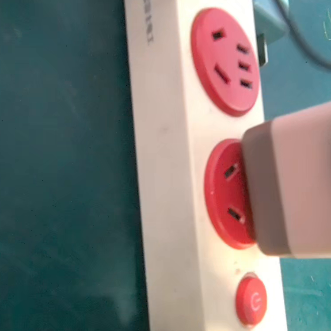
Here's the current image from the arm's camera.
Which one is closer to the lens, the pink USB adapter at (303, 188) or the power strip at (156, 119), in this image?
pink USB adapter
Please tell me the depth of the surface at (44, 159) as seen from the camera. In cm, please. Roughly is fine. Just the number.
10
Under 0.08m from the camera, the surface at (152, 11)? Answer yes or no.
no
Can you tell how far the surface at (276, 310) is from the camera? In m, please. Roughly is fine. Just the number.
0.11
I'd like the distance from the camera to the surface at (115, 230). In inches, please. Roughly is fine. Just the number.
4
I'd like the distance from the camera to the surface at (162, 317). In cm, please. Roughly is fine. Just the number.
10
